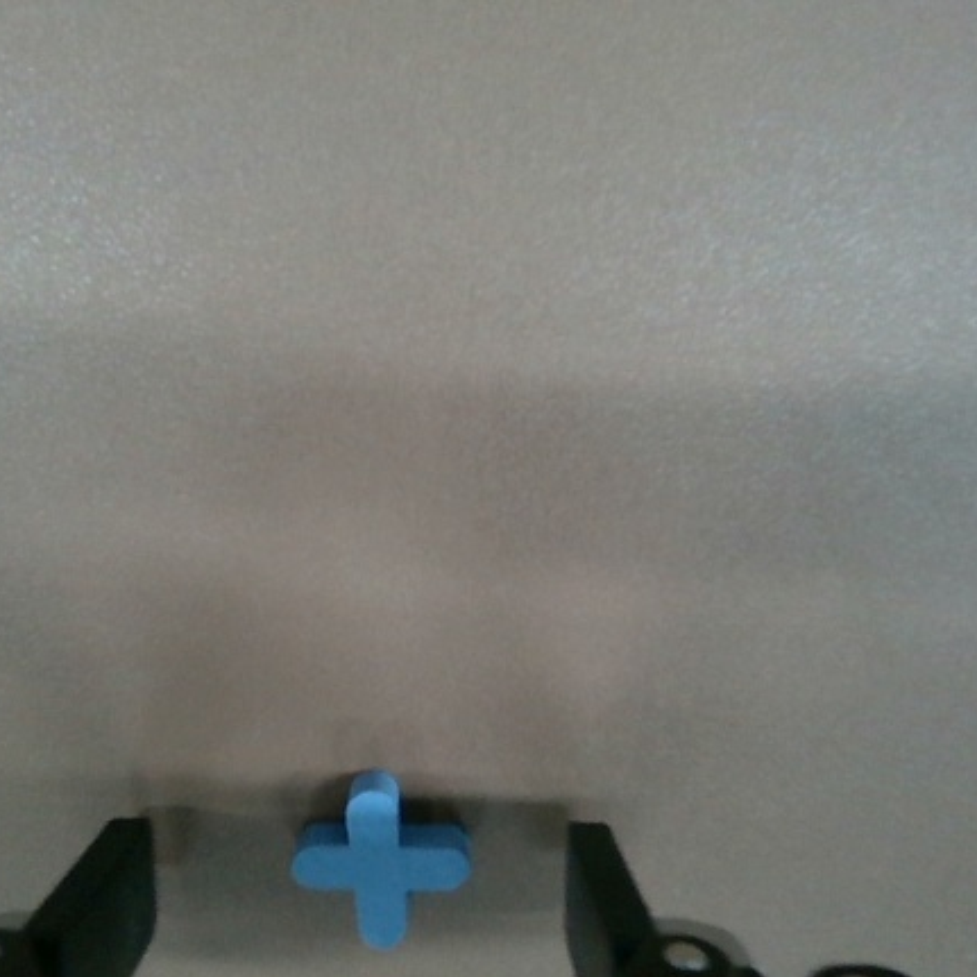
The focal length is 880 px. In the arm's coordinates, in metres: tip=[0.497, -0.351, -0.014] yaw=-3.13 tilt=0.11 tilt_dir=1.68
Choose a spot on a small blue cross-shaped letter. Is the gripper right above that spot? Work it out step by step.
Small blue cross-shaped letter: at (372, 855)
Spot straight below the gripper: (357, 885)
Offset right in the image ≈ 0.004 m
Offset up in the image ≈ 0.016 m
Image right, in the arm's axes = (cos(yaw), sin(yaw)) = (cos(-3.13), sin(-3.13)) = (-1.000, -0.012)
Image up, in the arm's axes = (-sin(yaw), cos(yaw)) = (0.012, -1.000)
Move = offset right × image right + offset up × image up = 0.004 × (-1.000, -0.012) + 0.016 × (0.012, -1.000) = (-0.004, -0.016) m
Goal = tip + move = (0.497, -0.351) + (-0.004, -0.016) = (0.493, -0.367) m
Distance to move = √((-0.004)² + (-0.016)²) = 0.016 m
Lined up (within 0.02 m)? 0.016 < 0.02, so yes
